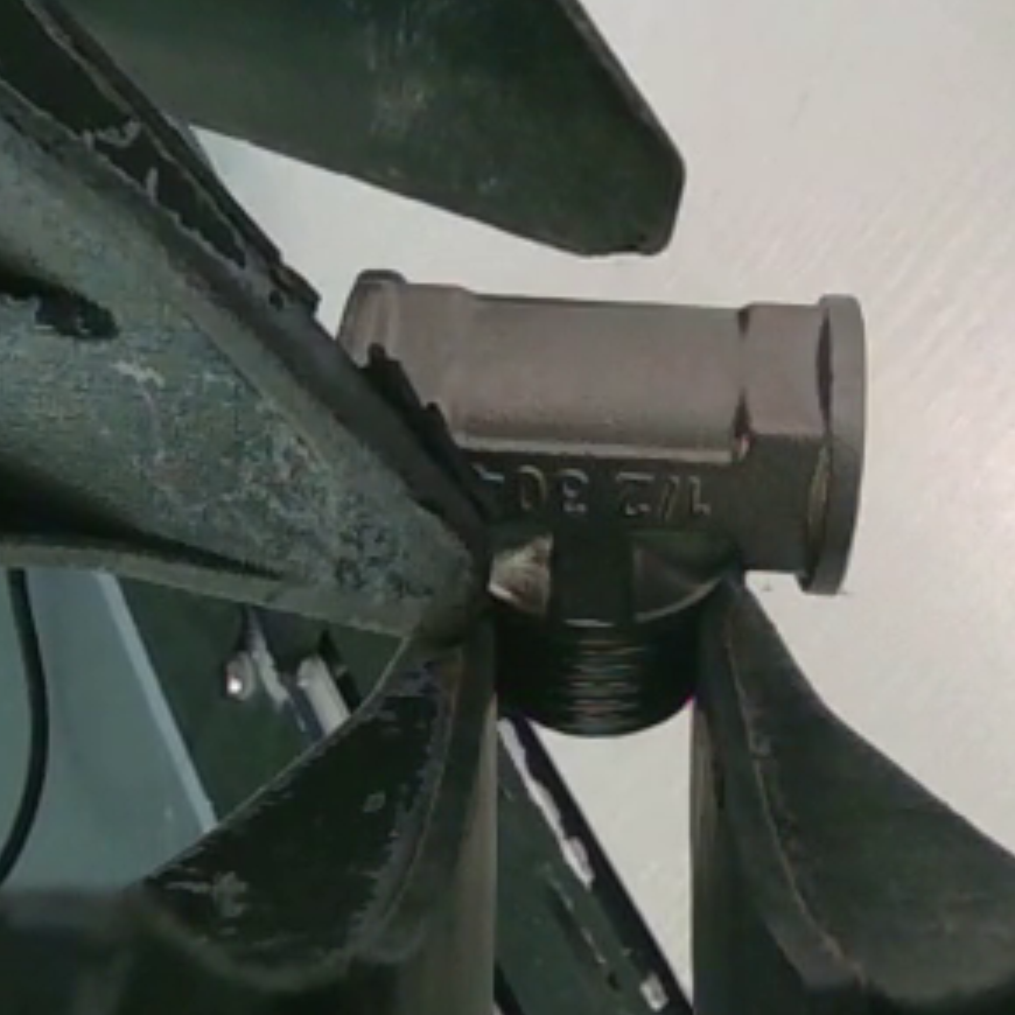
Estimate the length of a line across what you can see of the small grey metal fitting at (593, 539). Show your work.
Real size ≈ 3.7 cm
Edge pixels: (583, 733), (606, 303)
Size in pixels = sqrt((606 - 583)^2 + (733 - 303)^2) = 431 px
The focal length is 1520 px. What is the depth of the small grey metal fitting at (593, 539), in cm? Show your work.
Distance = focal length * real size / size in pixels = 1520 * 3.7 / 431 = 13.0 cm
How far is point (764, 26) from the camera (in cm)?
25.5
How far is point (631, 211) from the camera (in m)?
0.163
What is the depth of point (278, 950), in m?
0.067
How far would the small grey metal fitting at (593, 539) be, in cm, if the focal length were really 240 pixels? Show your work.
Distance = focal length * real size / size in pixels = 240 * 3.7 / 431 = 2.1 cm
